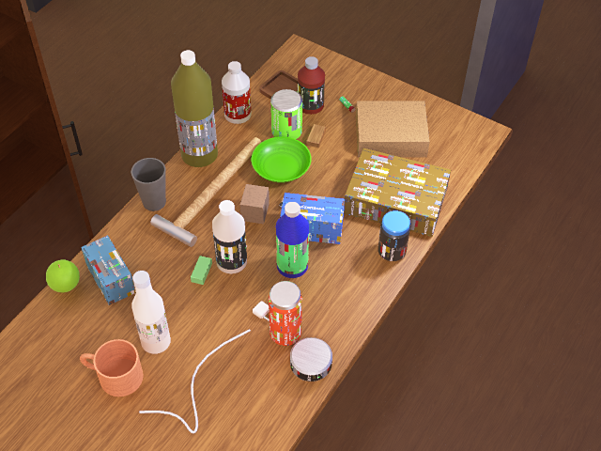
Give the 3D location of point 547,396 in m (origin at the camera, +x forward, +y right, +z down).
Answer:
(2.741, 0.739, 0.512)

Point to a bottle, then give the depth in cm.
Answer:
(194, 113), 202.8 cm

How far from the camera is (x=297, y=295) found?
1.77m

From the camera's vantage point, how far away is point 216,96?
3.51 m

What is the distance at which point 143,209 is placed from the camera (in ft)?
6.86

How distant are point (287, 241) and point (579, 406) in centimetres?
130.3

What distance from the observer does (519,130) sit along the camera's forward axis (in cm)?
340.8

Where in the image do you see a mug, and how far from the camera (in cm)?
(116, 367), 183.9 cm

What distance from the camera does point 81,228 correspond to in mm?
3115

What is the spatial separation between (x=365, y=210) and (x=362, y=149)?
18.7cm

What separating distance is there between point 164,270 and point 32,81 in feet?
4.28

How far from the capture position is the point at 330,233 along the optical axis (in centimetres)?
200.7

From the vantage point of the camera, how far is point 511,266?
3031 millimetres

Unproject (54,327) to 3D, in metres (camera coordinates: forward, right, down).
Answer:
(1.900, -0.508, 0.211)

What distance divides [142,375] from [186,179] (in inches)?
20.48

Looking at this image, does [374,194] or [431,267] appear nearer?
[374,194]

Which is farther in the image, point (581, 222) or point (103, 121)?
point (103, 121)

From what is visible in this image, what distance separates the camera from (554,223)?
3.14 meters

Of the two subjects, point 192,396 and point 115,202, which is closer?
point 192,396
